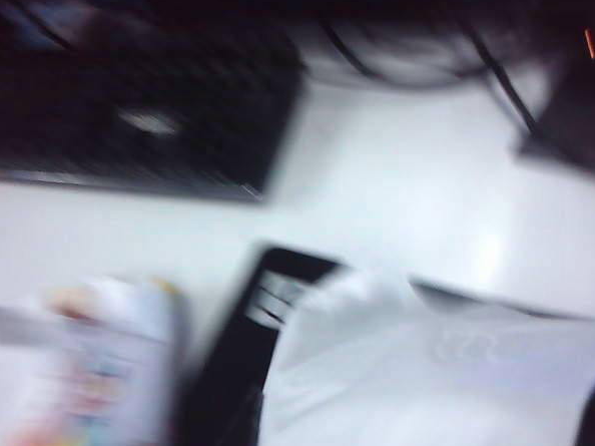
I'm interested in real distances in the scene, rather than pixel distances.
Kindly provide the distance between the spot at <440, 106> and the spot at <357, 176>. about 95 millimeters
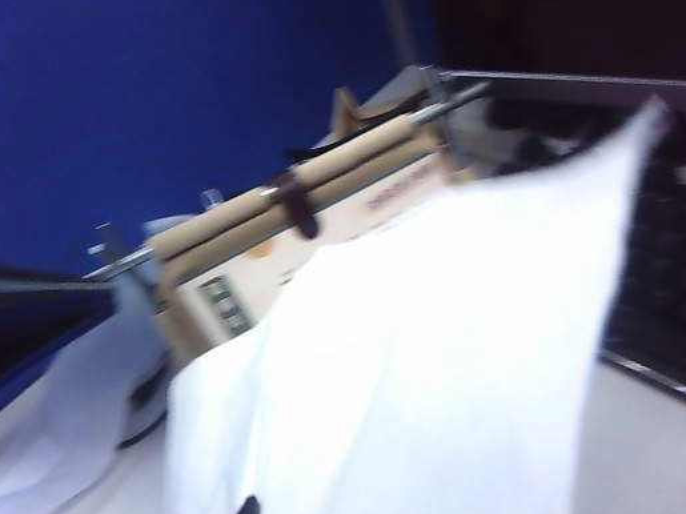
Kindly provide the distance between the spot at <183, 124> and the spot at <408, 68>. about 276 millimeters
